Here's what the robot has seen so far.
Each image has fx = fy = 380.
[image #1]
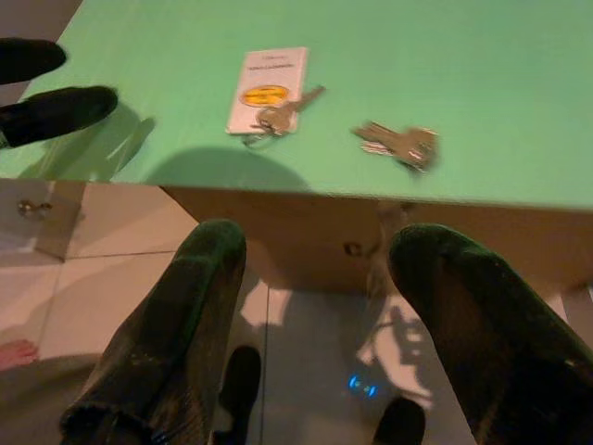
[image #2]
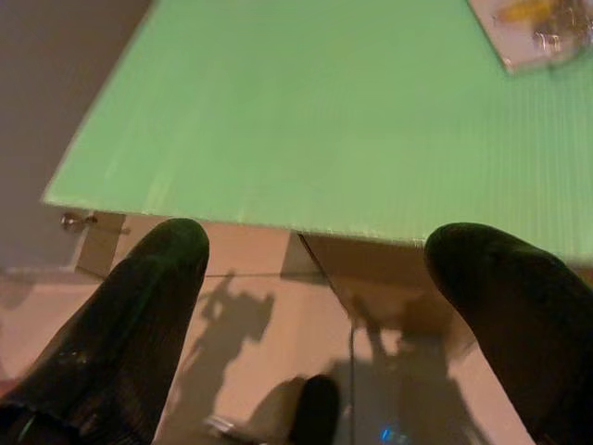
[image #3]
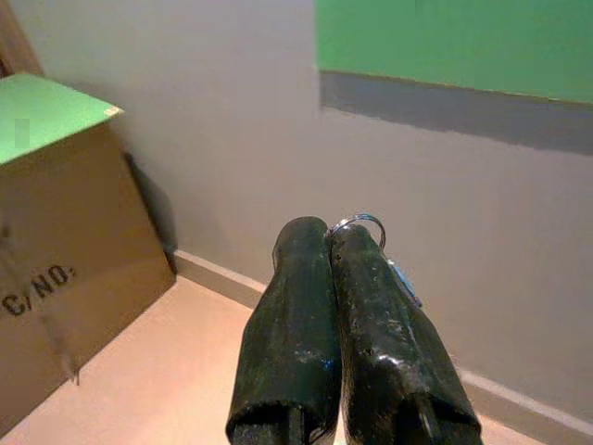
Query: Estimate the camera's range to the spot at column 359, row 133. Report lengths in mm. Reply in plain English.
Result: The depth is 495 mm.
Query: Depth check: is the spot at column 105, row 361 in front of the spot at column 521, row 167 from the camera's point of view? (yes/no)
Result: no
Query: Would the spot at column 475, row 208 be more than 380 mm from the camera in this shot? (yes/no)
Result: yes
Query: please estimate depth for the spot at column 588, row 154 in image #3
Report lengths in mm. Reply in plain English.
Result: 372 mm or so.
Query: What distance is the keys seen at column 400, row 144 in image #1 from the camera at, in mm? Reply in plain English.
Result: Maybe 211 mm.
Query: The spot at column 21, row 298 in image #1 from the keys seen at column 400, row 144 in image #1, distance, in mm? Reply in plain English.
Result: roughly 1006 mm
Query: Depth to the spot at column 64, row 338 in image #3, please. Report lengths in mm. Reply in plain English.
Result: Roughly 779 mm.
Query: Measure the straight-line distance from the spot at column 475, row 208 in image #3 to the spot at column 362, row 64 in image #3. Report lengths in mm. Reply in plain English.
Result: It comes to 230 mm.
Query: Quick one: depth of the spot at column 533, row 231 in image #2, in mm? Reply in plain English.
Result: Roughly 139 mm.
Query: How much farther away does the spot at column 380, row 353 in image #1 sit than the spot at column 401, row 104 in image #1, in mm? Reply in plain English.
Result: The spot at column 380, row 353 in image #1 is farther by 415 mm.
